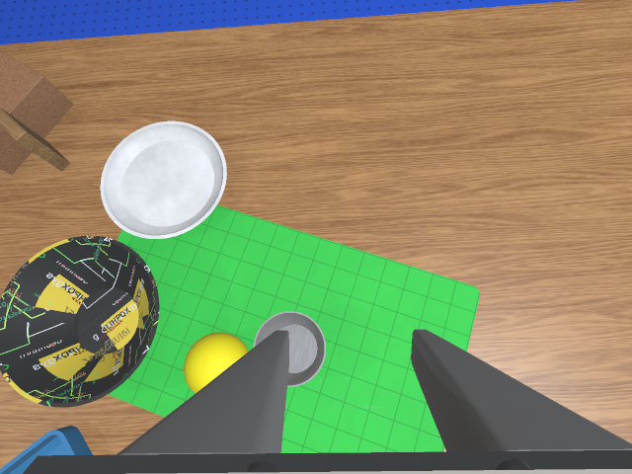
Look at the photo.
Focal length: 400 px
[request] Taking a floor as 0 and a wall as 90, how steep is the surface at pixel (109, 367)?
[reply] 51 degrees.
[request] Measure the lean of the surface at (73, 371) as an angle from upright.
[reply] 39 degrees.
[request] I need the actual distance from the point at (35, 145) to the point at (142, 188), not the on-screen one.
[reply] 4.1 in.
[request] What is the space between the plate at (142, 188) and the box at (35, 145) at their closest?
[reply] 2.0 in.
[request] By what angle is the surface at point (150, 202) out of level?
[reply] 0 degrees.
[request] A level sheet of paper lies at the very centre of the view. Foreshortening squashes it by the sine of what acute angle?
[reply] 74 degrees.
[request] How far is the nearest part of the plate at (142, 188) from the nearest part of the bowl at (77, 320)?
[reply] 1.2 in.
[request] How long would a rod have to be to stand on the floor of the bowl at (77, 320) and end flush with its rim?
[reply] 1.9 in.
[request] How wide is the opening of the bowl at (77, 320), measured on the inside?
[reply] 5.4 in.
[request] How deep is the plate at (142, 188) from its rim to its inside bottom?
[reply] 0.5 in.
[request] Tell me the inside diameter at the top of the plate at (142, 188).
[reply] 4.9 in.
